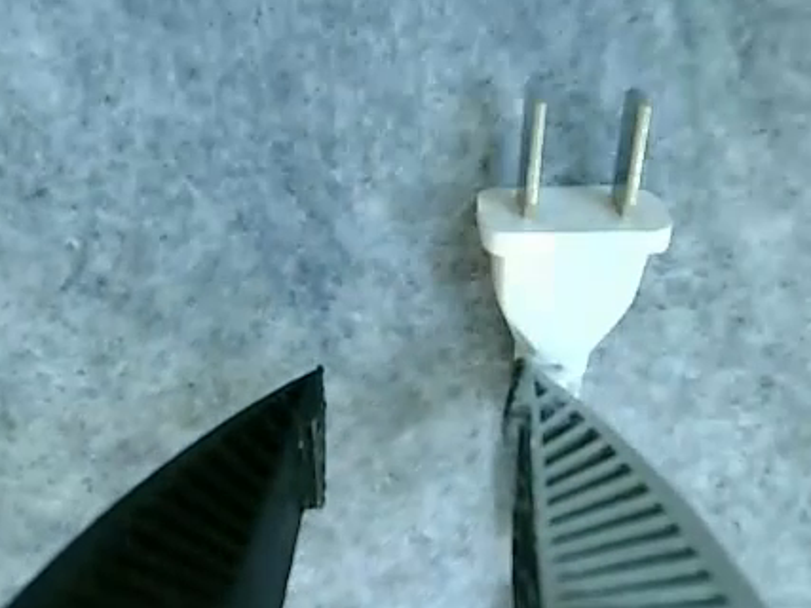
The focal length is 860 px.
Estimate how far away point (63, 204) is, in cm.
11.9
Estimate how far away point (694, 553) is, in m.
0.090
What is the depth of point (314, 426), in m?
0.120
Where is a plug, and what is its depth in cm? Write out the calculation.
Location: (574, 255)
Edge pixels: (490, 257), (672, 224)
Size in the image = sqrt((672 - 490)^2 + (257 - 224)^2) = 185 px
Physical size ≈ 2.4 cm
Depth = focal length * physical size / size in the image = 860 * 2.4 / 185 = 11.2 cm
